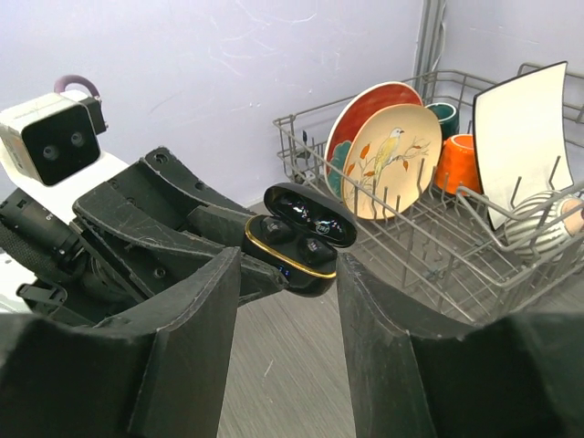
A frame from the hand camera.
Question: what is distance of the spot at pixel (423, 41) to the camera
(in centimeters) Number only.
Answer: 78.5

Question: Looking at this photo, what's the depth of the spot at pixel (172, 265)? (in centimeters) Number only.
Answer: 20.7

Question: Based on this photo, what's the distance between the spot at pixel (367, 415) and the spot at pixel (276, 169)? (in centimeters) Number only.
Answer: 69.7

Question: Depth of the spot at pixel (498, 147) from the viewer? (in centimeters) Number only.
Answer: 53.5

